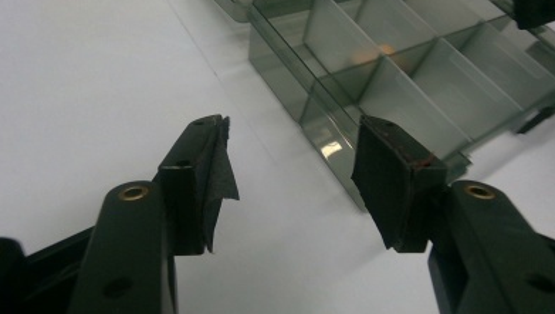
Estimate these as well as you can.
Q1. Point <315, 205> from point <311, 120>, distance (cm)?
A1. Approximately 4.6 cm

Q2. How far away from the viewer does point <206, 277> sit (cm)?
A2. Approximately 13.3 cm

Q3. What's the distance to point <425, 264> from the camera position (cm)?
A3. Approximately 15.5 cm

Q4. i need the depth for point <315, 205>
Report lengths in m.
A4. Approximately 0.162 m

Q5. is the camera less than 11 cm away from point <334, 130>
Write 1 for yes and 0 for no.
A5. 0

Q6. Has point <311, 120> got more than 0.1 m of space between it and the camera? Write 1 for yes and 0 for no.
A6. 1

